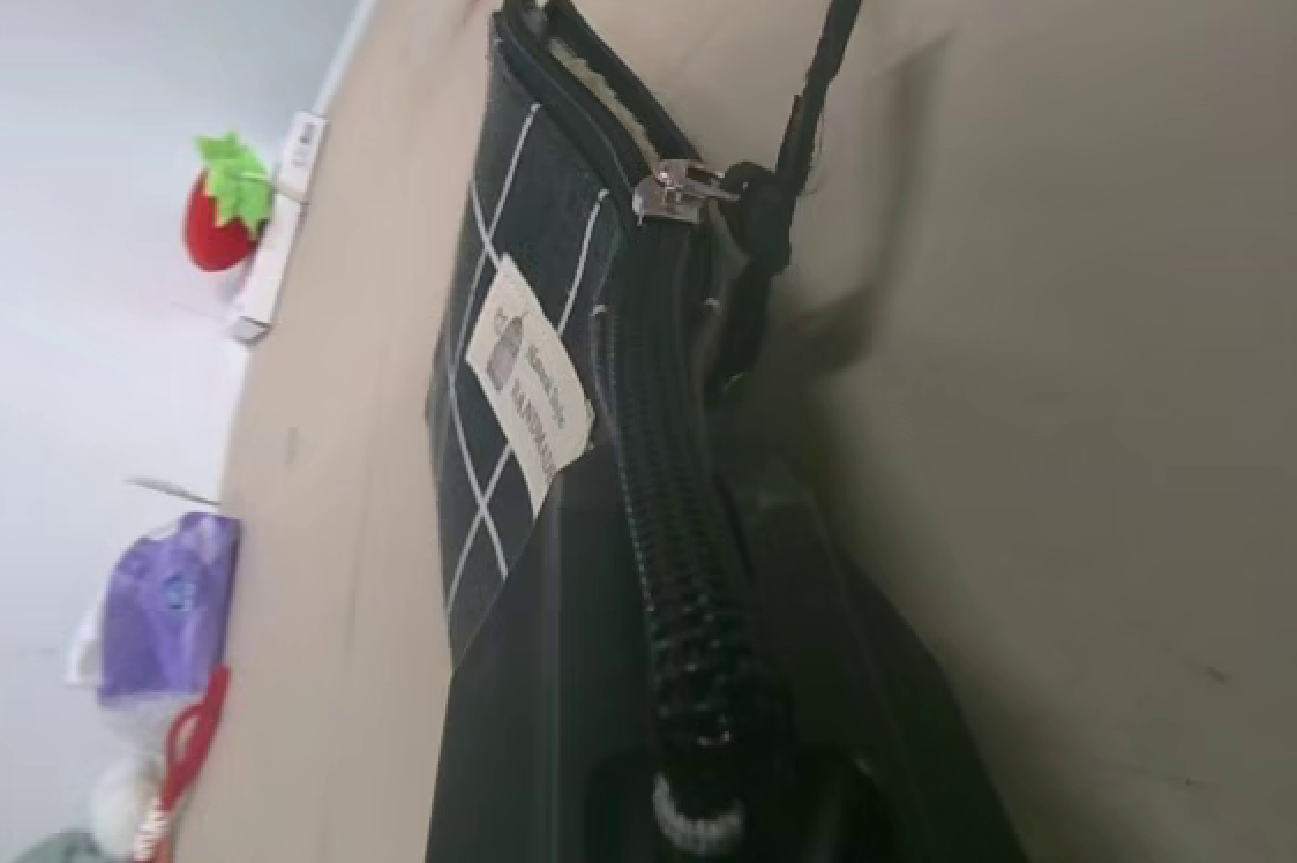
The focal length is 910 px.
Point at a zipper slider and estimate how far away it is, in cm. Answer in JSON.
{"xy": [677, 190], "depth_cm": 11.3}
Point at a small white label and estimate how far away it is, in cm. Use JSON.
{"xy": [522, 368], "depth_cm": 15.3}
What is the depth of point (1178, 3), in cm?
9.3
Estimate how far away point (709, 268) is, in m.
0.106
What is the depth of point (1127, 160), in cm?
9.3
